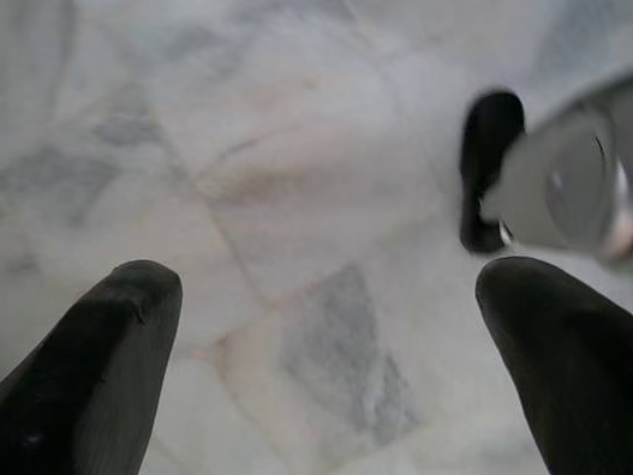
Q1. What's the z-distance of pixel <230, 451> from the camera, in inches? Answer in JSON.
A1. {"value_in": 27.0}

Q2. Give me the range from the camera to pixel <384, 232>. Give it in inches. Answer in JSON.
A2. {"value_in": 24.1}

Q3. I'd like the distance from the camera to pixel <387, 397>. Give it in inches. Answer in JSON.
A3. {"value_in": 25.7}

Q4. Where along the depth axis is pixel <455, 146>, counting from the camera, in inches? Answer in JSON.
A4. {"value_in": 23.2}

